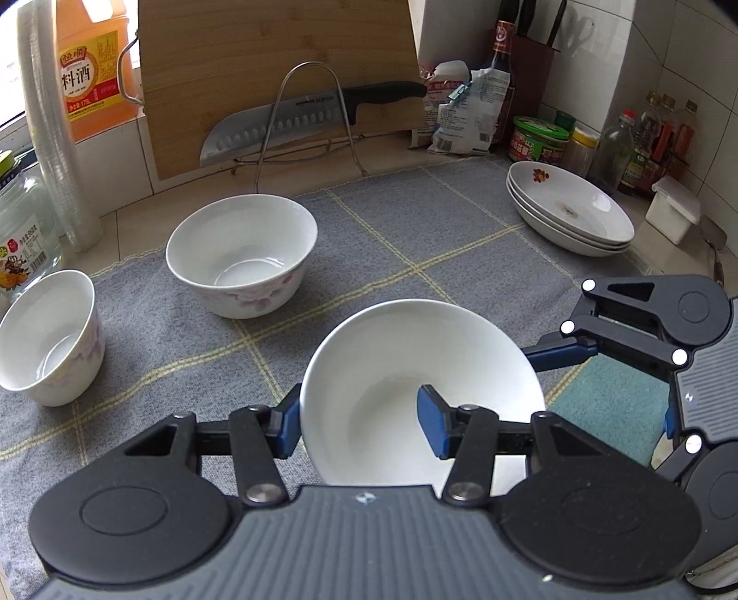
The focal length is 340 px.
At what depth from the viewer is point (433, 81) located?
1.476 feet

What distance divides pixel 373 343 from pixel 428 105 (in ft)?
1.509

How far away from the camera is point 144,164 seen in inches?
13.06

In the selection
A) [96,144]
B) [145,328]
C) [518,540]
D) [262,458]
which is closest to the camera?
[518,540]

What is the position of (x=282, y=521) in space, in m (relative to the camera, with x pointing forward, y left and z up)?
(0.051, 0.015, -0.037)

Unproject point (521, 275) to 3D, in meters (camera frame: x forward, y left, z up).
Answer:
(0.308, -0.152, 0.033)

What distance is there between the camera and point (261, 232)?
0.272m

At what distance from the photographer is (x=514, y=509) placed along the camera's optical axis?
0.166 feet

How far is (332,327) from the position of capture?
0.248 m

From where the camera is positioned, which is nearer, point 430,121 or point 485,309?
point 485,309

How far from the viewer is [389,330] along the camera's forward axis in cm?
16.1

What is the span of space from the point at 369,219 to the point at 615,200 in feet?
1.660

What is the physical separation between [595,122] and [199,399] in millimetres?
716

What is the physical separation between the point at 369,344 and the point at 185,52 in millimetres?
338

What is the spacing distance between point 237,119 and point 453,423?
1.101 feet

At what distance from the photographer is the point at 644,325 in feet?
0.397

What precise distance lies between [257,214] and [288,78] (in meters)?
0.175

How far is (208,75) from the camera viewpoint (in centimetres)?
26.1

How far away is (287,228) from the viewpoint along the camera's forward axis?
0.263 m

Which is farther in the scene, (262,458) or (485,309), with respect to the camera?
(485,309)

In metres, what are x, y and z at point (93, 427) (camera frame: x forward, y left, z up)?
(0.167, 0.183, -0.080)

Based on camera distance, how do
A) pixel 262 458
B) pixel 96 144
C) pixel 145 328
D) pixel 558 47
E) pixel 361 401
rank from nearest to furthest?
pixel 262 458, pixel 361 401, pixel 145 328, pixel 96 144, pixel 558 47

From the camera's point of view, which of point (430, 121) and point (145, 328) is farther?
point (430, 121)
